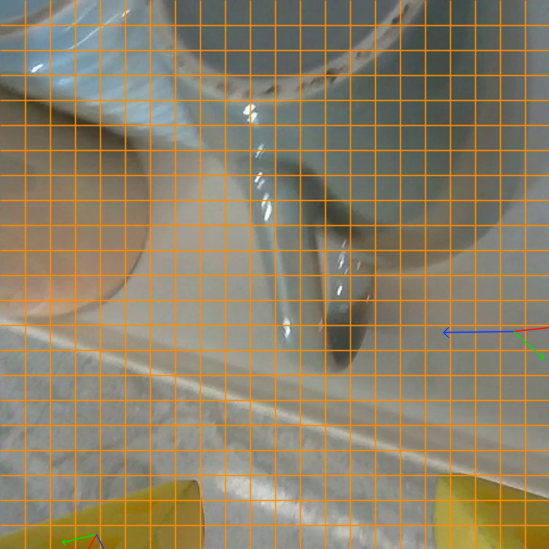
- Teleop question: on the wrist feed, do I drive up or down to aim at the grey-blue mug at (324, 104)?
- up
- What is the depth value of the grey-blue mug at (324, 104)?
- 3.0 inches
